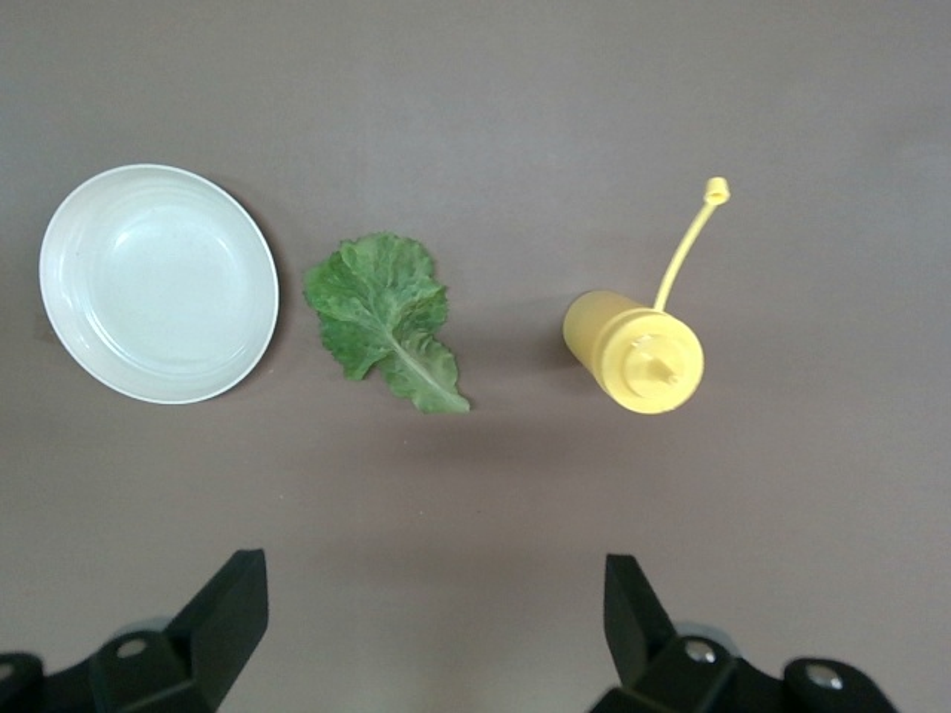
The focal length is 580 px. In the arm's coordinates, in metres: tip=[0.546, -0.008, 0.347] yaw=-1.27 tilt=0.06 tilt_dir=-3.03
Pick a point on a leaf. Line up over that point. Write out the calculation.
Leaf: pixel (381, 305)
Spot straight below the gripper: (467, 357)
Gap right in the image: about -0.072 m
Gap up in the image: about 0.048 m
Image right, in the arm's axes = (cos(yaw), sin(yaw)) = (cos(-1.27), sin(-1.27)) = (0.296, -0.955)
Image up, in the arm's axes = (-sin(yaw), cos(yaw)) = (0.955, 0.296)
Move = gap right * image right + gap up * image up = -0.072 * (0.296, -0.955) + 0.048 * (0.955, 0.296) = (0.025, 0.083) m
New position = tip + move = (0.546, -0.008) + (0.025, 0.083) = (0.571, 0.075) m
Length of the move = sqrt(0.025^2 + 0.083^2) = 0.087 m
Lined up before the move (within 0.02 m)? 0.087 >= 0.02, so no
